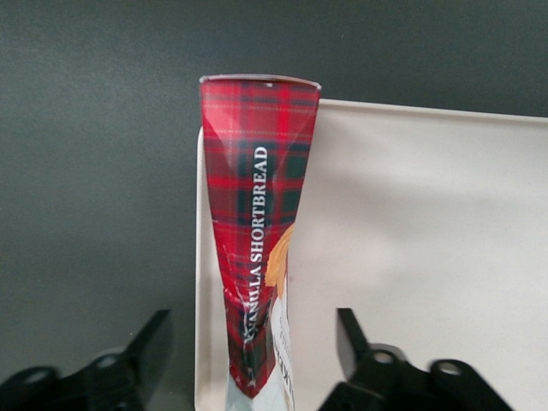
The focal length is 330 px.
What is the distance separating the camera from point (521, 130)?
0.768ft

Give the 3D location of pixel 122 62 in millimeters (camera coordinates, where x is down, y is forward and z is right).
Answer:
(-92, 206, -96)

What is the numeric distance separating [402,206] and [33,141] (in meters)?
0.25

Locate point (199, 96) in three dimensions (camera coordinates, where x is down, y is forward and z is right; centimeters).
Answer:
(-7.3, 21.3, -5.0)

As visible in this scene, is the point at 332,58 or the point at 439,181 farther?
the point at 439,181

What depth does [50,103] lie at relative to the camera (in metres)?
0.21

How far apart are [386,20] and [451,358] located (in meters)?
0.26

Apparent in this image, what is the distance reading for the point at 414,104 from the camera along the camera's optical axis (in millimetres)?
225

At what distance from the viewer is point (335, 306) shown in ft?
0.83

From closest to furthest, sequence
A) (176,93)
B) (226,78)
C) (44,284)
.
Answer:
(226,78)
(176,93)
(44,284)

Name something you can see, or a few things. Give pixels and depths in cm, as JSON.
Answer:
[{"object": "cream-white tray", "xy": [428, 241], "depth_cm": 24.8}, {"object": "red cookie box", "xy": [258, 197], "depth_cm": 11.0}]

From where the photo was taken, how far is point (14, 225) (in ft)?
0.73

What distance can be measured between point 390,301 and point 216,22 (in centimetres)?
23.2

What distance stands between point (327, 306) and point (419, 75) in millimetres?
177

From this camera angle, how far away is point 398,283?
10.01 inches

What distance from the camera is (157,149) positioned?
21.9 centimetres

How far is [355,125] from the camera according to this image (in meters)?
0.23

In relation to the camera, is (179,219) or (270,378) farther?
(179,219)
